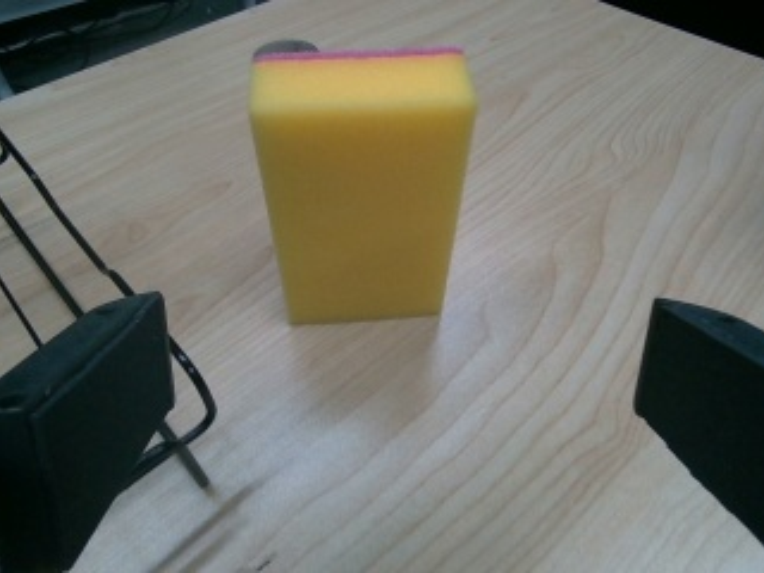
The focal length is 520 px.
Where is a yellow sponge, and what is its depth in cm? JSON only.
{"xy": [364, 113], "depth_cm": 15.5}
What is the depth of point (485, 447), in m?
0.199
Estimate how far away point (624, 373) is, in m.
0.218
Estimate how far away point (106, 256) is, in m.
0.261
